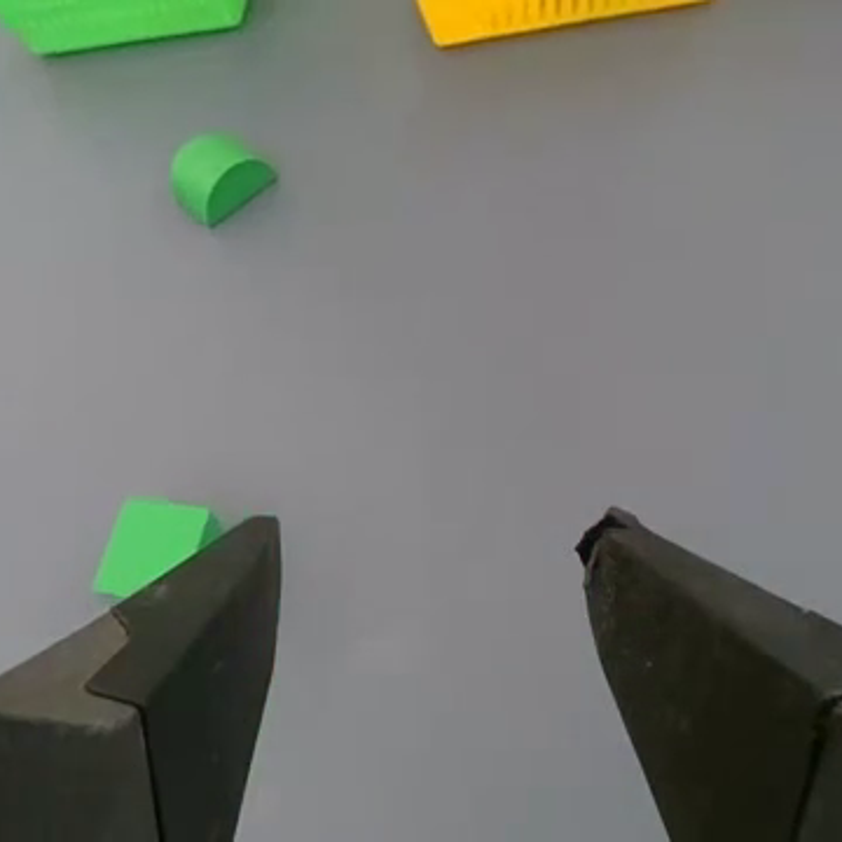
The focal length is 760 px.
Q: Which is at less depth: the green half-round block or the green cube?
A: green cube
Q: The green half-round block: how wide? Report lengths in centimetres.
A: 3.8
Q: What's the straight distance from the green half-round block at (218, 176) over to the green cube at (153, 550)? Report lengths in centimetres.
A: 16.7
